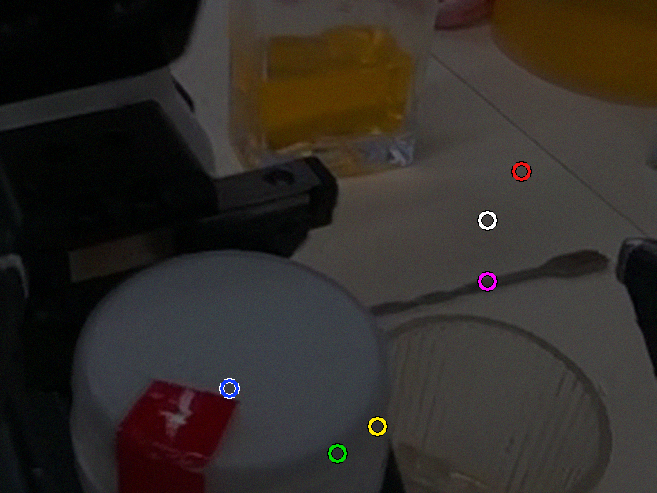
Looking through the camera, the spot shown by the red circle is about 19.2 in away.
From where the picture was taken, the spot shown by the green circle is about 3.9 in away.
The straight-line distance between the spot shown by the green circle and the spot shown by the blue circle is 0.5 in.
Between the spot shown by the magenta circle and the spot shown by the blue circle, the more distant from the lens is the spot shown by the magenta circle.
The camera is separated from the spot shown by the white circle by 17.8 in.
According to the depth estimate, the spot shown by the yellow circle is 4.2 in from the camera.
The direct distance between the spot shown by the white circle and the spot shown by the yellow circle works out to 14.0 in.
